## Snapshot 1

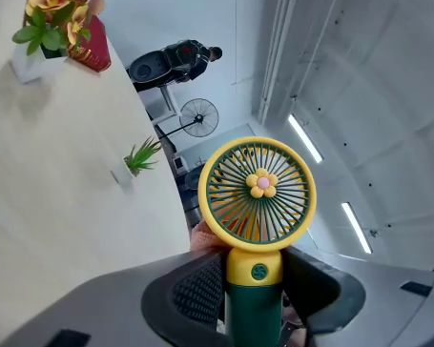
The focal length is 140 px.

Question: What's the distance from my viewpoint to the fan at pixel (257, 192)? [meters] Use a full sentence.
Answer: The depth of the fan at pixel (257, 192) is 0.09 meters.

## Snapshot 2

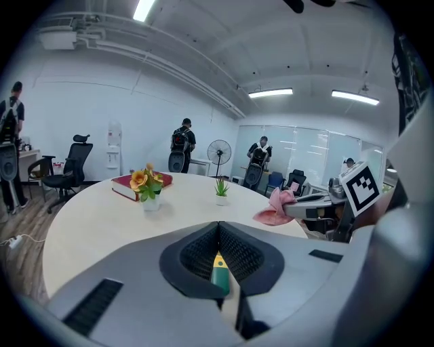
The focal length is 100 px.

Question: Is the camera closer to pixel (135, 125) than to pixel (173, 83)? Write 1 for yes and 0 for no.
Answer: 1

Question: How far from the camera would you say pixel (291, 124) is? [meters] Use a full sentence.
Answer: The camera is separated from pixel (291, 124) by 2.99 meters.

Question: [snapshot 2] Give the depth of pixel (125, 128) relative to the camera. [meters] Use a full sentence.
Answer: Seen from the camera, pixel (125, 128) lies at a depth of 1.76 meters.

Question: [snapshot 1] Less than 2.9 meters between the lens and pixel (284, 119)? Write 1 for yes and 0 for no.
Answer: 0

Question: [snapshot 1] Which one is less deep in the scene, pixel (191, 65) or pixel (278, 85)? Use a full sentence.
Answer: Between pixel (191, 65) and pixel (278, 85), the one that comes first in depth is pixel (191, 65).

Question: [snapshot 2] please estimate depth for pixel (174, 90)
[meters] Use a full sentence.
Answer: The depth of pixel (174, 90) is 2.31 meters.

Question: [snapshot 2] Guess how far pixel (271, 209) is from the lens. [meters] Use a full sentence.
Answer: Pixel (271, 209) sits 0.21 meters from the camera.

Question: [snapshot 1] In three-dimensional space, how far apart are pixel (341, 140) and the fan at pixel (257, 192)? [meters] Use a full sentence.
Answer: Taking depth into account, pixel (341, 140) and the fan at pixel (257, 192) are 3.83 meters apart.

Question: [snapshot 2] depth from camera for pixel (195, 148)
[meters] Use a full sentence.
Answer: Seen from the camera, pixel (195, 148) lies at a depth of 3.26 meters.

